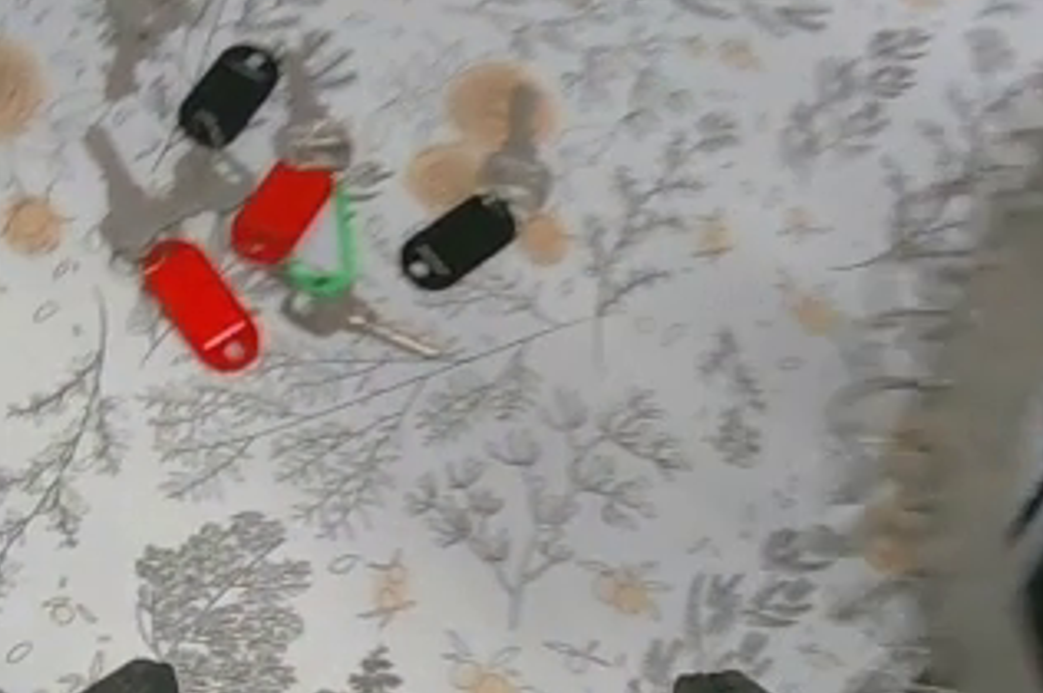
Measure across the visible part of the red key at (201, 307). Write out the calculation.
Physical size ≈ 4.9 cm
Edges: (154, 245), (246, 365)
Size in pixels = sqrt((246 - 154)^2 + (365 - 245)^2) = 151 px
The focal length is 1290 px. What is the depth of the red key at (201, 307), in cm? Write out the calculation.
Depth = focal length * physical size / size in pixels = 1290 * 4.9 / 151 = 41.9 cm
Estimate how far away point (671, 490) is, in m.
0.439
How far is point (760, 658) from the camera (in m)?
0.426
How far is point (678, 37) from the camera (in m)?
0.507
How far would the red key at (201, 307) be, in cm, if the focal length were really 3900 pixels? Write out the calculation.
Depth = focal length * physical size / size in pixels = 3900 * 4.9 / 151 = 126.6 cm
